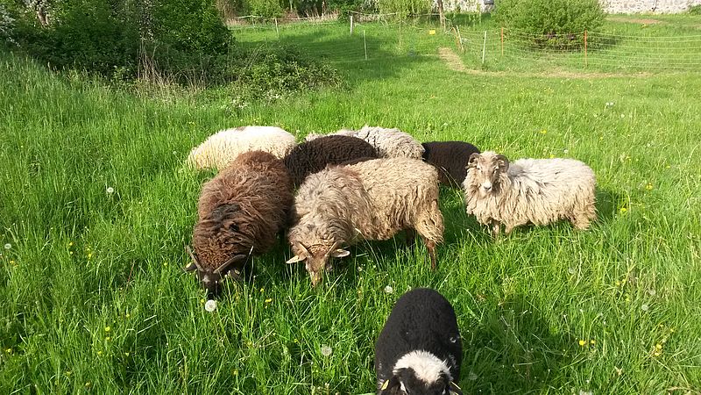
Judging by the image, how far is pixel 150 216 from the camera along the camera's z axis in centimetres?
391

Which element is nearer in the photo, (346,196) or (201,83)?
(346,196)

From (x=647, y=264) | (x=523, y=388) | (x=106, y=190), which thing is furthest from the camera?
(x=106, y=190)

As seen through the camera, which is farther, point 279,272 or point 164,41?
point 164,41

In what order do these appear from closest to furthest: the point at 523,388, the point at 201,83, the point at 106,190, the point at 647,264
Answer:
the point at 523,388, the point at 647,264, the point at 106,190, the point at 201,83

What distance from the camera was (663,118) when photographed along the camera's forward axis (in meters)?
8.09

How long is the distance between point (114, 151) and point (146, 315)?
326 cm

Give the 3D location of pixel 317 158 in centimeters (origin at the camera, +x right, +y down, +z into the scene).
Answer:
(-40, -47, 505)

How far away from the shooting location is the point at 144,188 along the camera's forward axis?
14.9ft

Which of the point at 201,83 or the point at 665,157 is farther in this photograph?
the point at 201,83

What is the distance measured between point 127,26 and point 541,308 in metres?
11.8

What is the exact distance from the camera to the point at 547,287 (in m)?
3.21

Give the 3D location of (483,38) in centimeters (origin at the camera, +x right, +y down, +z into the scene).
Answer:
(769, -921, 2425)

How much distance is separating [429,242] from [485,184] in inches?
35.9

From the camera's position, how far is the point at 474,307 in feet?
10.1

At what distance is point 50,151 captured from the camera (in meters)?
4.91

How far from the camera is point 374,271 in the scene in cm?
339

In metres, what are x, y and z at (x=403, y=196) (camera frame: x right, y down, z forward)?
(0.49, -0.01, 3.88)

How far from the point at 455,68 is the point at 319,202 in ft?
52.0

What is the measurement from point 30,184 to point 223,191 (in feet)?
6.36

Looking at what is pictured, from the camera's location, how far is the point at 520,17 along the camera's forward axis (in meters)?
22.0

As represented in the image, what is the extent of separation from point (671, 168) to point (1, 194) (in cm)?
750

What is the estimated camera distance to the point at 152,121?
21.8ft
